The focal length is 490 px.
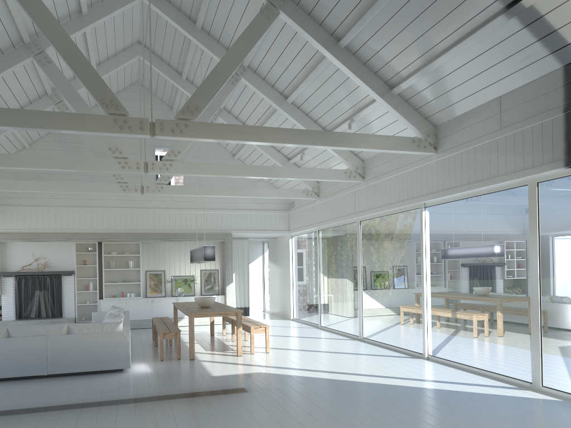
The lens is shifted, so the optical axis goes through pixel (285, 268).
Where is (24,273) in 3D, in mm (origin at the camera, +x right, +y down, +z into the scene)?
(-6179, 142, 11650)

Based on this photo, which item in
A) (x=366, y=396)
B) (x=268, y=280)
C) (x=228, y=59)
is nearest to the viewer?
(x=366, y=396)

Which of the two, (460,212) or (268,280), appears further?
(268,280)

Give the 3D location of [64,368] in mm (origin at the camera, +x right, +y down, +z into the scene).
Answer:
(-3043, 1391, 6782)

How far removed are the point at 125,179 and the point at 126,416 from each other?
6.56 m

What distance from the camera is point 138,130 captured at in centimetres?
590

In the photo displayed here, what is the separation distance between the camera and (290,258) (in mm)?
13778

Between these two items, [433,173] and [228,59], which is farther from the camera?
[433,173]

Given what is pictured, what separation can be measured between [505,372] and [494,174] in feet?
8.01

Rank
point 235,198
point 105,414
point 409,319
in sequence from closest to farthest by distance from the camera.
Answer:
1. point 105,414
2. point 409,319
3. point 235,198

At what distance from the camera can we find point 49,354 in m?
6.73

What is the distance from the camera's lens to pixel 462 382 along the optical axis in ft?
19.8

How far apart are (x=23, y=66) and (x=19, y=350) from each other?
492 cm

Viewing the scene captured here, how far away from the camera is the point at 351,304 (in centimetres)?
1011

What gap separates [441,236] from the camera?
7.23 meters

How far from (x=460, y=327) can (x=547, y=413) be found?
2.20 meters

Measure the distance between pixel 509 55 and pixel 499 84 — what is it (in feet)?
1.56

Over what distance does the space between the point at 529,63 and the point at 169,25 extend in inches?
255

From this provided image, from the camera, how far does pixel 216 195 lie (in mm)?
10840

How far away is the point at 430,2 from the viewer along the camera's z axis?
17.5 ft

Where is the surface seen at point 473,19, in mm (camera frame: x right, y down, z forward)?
(1993, -2630, 5206)

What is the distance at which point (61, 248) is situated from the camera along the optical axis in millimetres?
12079

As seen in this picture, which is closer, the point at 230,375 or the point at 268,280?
the point at 230,375
